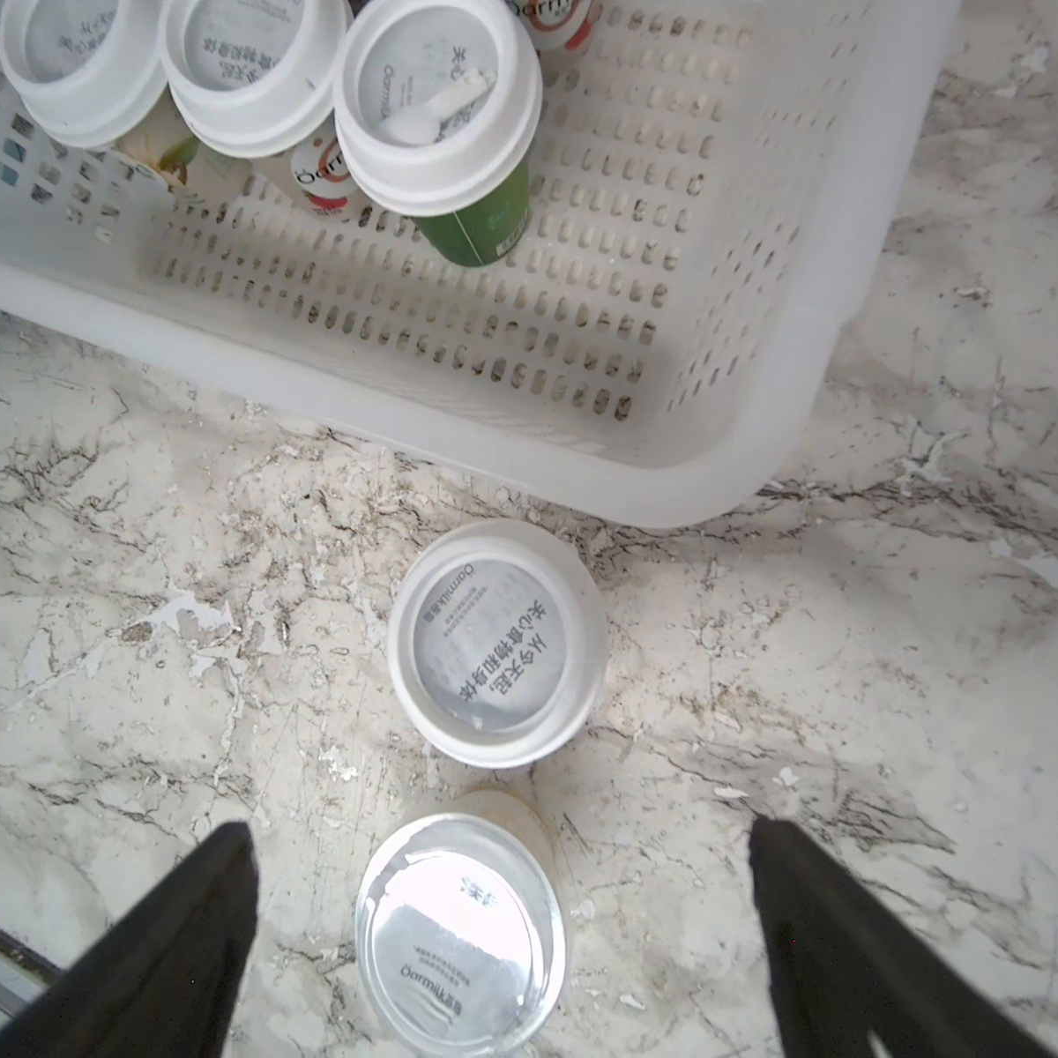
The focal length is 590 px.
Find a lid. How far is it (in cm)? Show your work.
Location: (417, 46)
Edges: (335, 108), (540, 108)
Size in pixels = 540 - 335 = 205 px
True size ≈ 6.7 cm
Distance = focal length * true size / size in pixels = 590 * 6.7 / 205 = 19.3 cm
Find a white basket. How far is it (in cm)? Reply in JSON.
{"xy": [611, 368], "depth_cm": 26.0}
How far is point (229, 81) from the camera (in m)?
0.21
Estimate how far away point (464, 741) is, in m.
0.18
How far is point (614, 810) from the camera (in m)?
0.24
